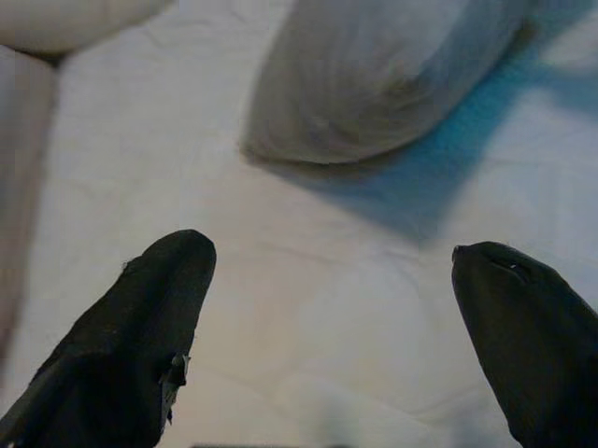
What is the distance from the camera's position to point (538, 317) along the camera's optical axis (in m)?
0.069

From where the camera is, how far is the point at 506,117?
0.346 meters

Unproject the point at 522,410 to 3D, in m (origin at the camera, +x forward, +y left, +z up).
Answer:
(0.073, -0.042, -0.035)

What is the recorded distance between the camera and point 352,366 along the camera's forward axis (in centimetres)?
25.8

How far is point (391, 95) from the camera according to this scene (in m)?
0.239

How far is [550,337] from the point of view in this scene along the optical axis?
0.066m

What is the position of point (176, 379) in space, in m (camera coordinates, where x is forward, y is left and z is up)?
(0.076, 0.025, -0.031)

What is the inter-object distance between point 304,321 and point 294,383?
4.4cm

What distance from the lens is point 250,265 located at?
0.331 m

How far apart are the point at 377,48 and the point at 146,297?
23.3 cm

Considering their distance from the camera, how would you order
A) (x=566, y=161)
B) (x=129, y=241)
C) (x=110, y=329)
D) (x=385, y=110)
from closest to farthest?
(x=110, y=329)
(x=385, y=110)
(x=566, y=161)
(x=129, y=241)

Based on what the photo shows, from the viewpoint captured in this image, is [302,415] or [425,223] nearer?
[302,415]

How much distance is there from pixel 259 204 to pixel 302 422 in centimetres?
19.9

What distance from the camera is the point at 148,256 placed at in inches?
3.30

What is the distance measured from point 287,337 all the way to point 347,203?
0.421ft

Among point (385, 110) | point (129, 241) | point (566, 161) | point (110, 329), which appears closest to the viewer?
point (110, 329)

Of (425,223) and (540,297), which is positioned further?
(425,223)

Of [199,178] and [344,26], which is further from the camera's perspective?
[199,178]

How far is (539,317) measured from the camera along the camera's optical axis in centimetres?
6.9

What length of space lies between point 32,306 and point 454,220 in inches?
16.01

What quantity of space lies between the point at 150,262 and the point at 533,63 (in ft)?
1.388

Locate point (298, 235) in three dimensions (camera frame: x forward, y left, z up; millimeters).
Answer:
(337, 3, -9)

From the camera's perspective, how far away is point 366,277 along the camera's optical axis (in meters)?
0.291
